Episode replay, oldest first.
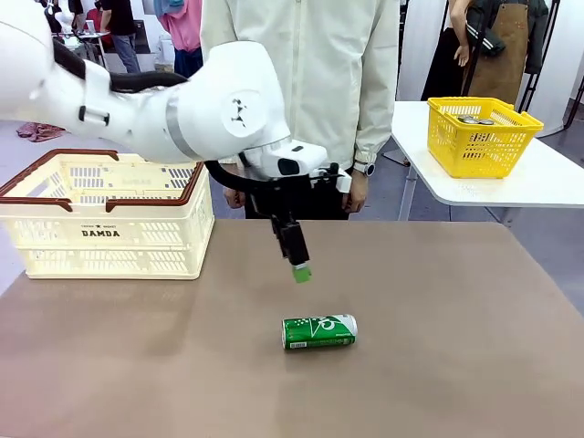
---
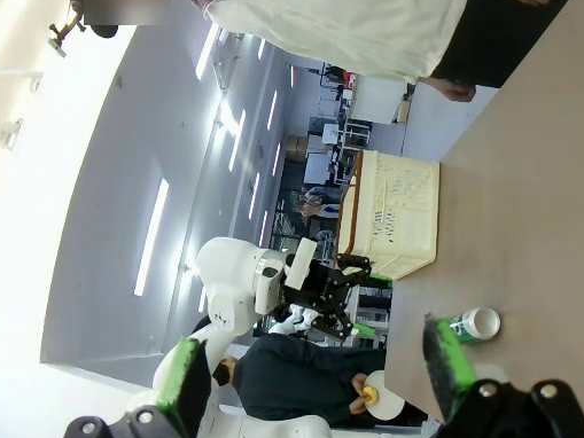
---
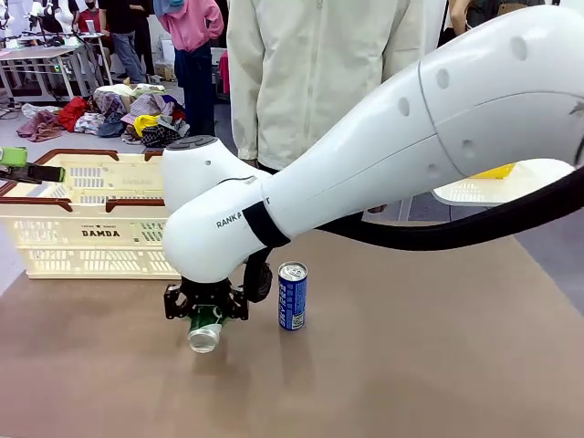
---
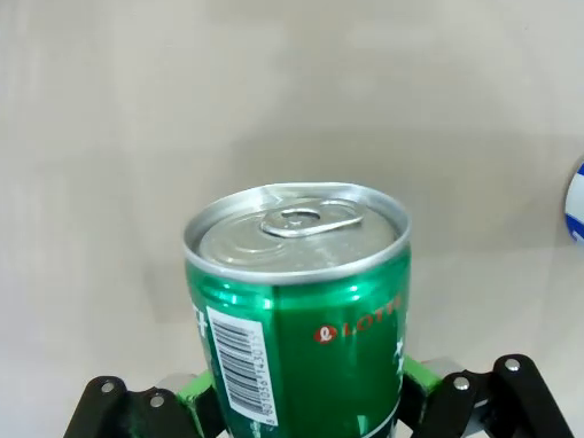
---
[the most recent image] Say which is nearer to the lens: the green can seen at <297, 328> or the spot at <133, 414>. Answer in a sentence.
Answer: Looking at the green can seen at <297, 328> and the spot at <133, 414>, what sits nearer the lens is the green can seen at <297, 328>.
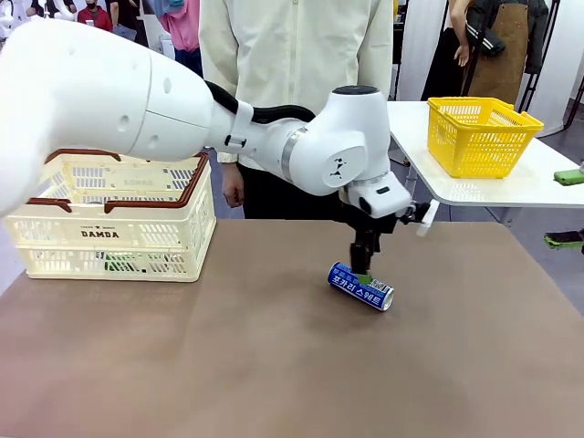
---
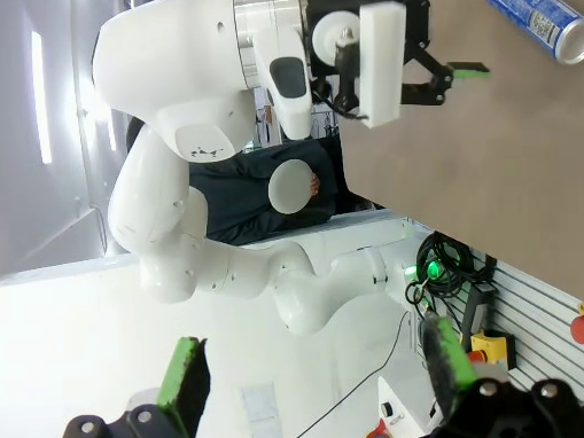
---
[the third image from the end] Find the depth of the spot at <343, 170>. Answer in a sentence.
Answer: From where the picture was taken, the spot at <343, 170> is about 0.15m away.
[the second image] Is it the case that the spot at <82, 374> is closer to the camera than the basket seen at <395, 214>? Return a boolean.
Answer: False
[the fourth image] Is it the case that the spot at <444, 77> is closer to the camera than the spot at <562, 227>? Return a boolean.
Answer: True
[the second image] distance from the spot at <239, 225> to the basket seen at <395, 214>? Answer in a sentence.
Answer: The basket seen at <395, 214> lies at a distance from the spot at <239, 225> of about 4.02m.
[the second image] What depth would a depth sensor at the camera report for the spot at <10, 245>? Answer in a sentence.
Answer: In camera coordinates, the spot at <10, 245> has a depth of 2.15m.
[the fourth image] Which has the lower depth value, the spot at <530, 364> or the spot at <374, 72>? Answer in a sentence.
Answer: Between the spot at <530, 364> and the spot at <374, 72>, the one that comes first in depth is the spot at <530, 364>.
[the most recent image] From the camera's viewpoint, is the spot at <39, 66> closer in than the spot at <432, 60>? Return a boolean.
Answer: False
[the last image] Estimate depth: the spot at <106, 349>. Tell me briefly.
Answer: Measured from the camera, the spot at <106, 349> is 1.82m away.
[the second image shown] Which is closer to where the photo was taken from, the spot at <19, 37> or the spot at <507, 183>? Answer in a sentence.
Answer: In the depth comparison of the spot at <19, 37> and the spot at <507, 183>, the closer one is the spot at <507, 183>.
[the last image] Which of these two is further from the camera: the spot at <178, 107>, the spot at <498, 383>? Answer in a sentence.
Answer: As for the spot at <178, 107> and the spot at <498, 383>, the farther away is the spot at <178, 107>.
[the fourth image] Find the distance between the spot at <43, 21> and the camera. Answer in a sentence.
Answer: The z-distance from the camera to the spot at <43, 21> is 0.13m.
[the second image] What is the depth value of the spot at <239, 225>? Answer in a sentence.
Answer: The camera sees the spot at <239, 225> at a depth of 4.85m.
